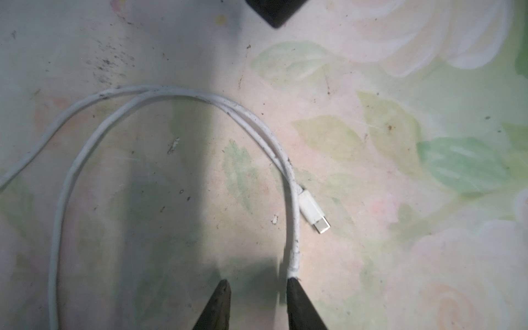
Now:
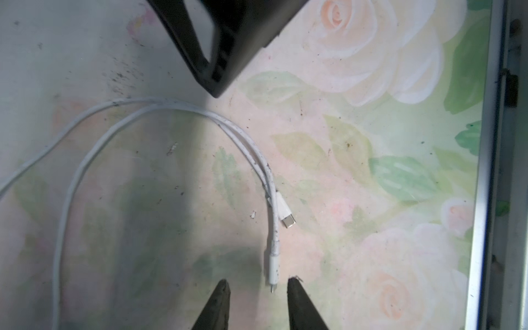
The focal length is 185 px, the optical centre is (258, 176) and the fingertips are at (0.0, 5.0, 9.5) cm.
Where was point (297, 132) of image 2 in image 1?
[324, 116]
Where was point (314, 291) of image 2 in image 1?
[354, 308]
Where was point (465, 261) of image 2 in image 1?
out of view
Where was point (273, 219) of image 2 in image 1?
[293, 224]
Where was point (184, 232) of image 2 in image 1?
[193, 244]
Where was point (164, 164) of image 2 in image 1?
[166, 165]
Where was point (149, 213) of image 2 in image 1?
[151, 224]
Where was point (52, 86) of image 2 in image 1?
[30, 81]
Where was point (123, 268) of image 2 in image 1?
[127, 288]
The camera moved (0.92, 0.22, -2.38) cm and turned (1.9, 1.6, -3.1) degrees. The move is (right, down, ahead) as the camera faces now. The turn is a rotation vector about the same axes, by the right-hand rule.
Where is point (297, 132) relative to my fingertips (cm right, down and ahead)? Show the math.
In image 1: (324, 116)
Lens distortion: small
Without the rotation = (324, 116) rotated by (-1.9, -1.6, 3.1) degrees = (321, 127)
Parallax in x = 321 - 297 = 24 px
Pixels from centre = 321 - 258 = 63 px
Depth = (focal length × move right - pixels from centre × move ahead) / parallax = (185 × 0.92 - 63 × (-2.38)) / 24 = (170.2 - (-149.94)) / 24 = 320.14 / 24 = 13.3 cm
Right of the camera ≈ 2.8 cm
Down from the camera ≈ -2.9 cm
Offset = (right, down, depth) - fingertips = (2.8, -2.9, 13.3) - (0.0, 5.0, 9.5) = (2.8, -7.9, 3.8) cm
Between the fingers? no
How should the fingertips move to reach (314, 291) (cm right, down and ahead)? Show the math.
In image 1: (354, 308)
Lens distortion: small
Without the rotation = (354, 308) rotated by (-1.9, -1.6, 3.1) degrees = (342, 321)
Parallax in y = 321 - 291 = 30 px
Pixels from centre = 321 - 176 = 145 px
Depth = (focal length × move down - pixels from centre × move ahead) / parallax = (185 × 0.22 - 145 × (-2.38)) / 30 = (40.7 - (-345.1)) / 30 = 385.8 / 30 = 12.9 cm
Right of the camera ≈ 4.0 cm
Down from the camera ≈ 7.5 cm
Offset = (right, down, depth) - fingertips = (4.0, 7.5, 12.9) - (0.0, 5.0, 9.5) = (4.0, 2.5, 3.4) cm
Between the fingers? no
